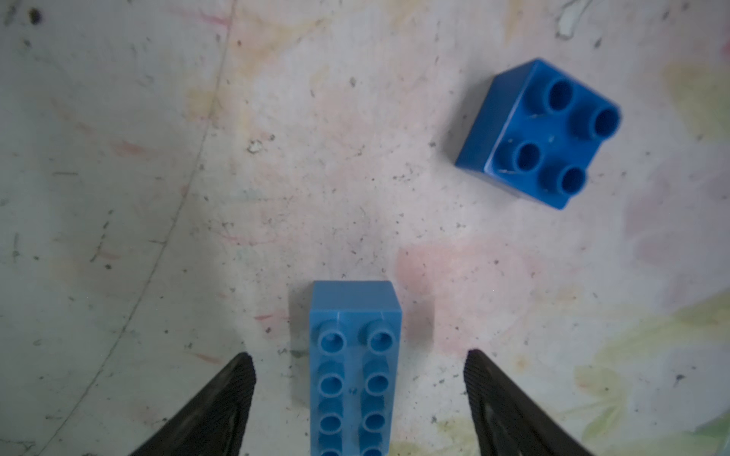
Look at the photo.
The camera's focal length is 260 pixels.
If the image is cropped to the columns between its right edge and the light blue oblong brick at [355, 374]'s center, is the dark blue square brick at [541, 133]'s center inside the crop? yes
Suppose a coordinate system puts the dark blue square brick at [541, 133] at a higher x than the light blue oblong brick at [355, 374]. Toward which image side, right or left, does x increase? right
